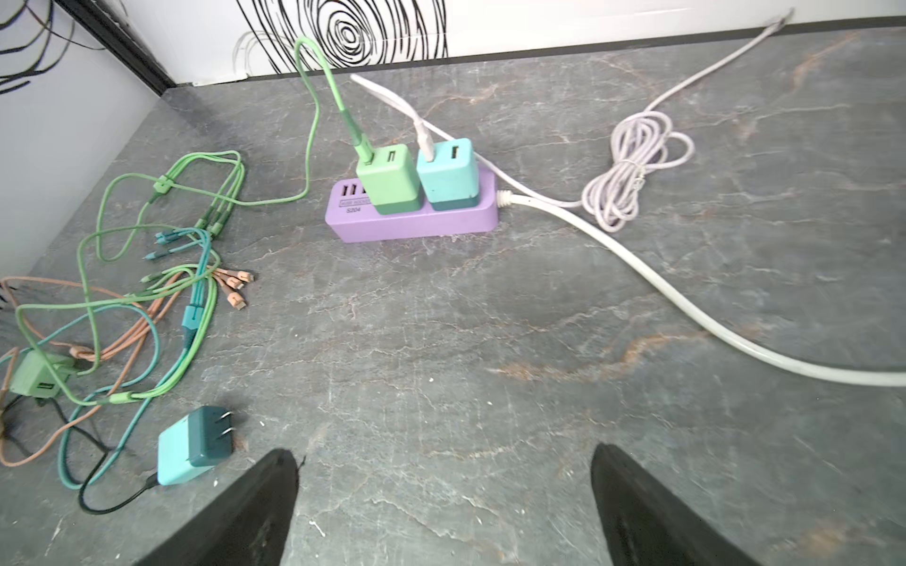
Not the length, the width: how wide is the teal plug at pixel x=448, y=175? Tell me briefly.
42 mm, roughly.
